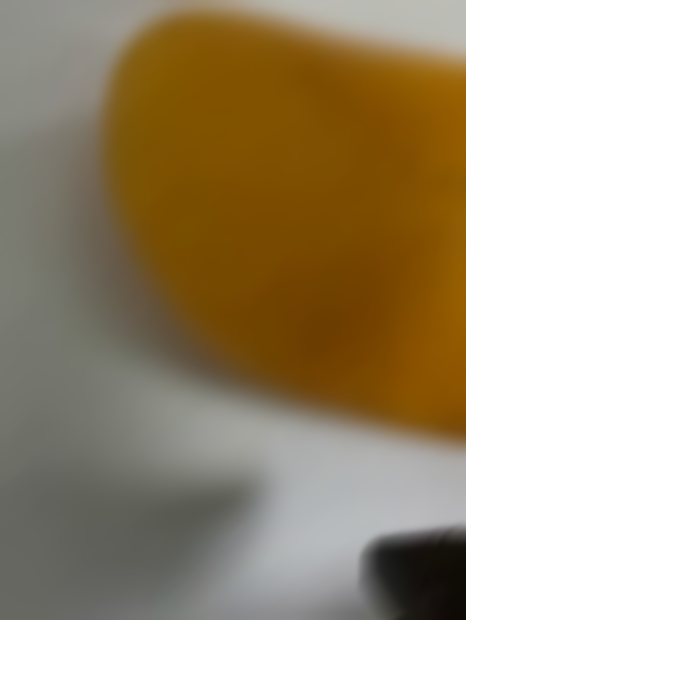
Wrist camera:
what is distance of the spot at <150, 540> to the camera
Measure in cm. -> Approx. 14.8cm
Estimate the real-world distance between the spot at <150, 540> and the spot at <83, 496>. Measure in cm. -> Approx. 1.4cm
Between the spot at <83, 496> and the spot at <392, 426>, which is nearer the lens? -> The spot at <83, 496>
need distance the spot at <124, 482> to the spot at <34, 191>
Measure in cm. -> Approx. 5.2cm
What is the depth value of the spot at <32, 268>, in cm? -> Approx. 14.7cm
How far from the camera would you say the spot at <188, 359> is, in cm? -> Approx. 15.5cm
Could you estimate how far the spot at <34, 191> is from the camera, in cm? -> Approx. 14.9cm
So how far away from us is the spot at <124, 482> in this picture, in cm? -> Approx. 14.8cm
